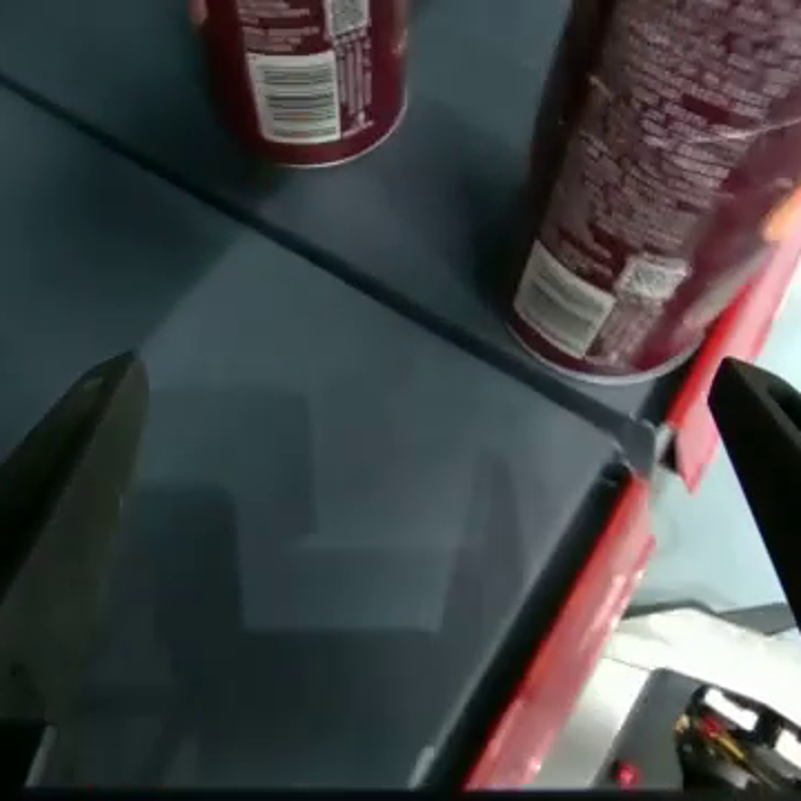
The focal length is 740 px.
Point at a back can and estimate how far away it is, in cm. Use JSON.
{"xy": [303, 81], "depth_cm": 21.7}
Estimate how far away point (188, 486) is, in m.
0.208
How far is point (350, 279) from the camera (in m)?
0.237
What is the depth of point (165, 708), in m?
0.186
